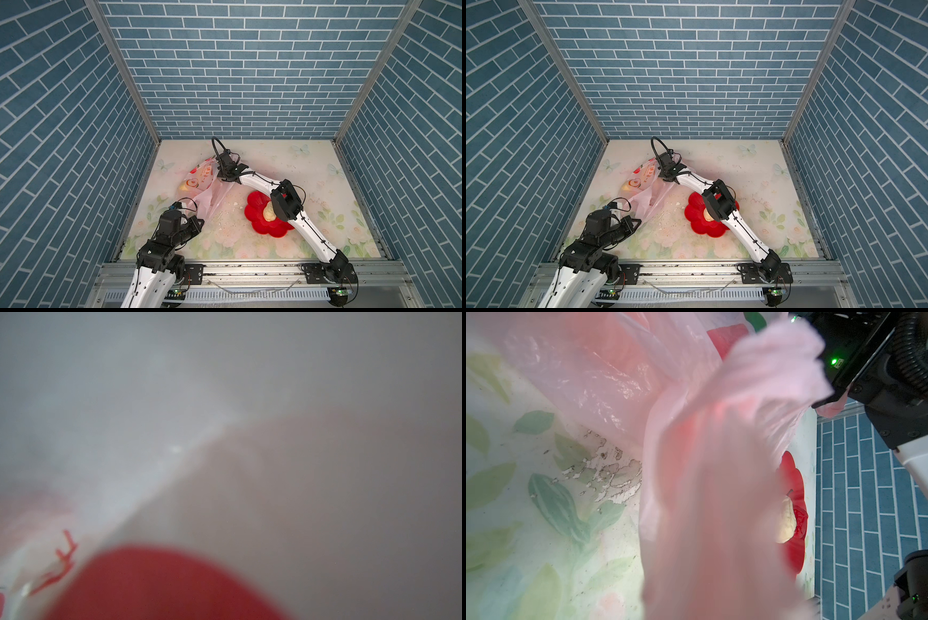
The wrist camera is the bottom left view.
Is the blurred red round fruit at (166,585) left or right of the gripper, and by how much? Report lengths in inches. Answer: 2.5 inches left
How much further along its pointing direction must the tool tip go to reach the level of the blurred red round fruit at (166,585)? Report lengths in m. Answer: 0.021 meters
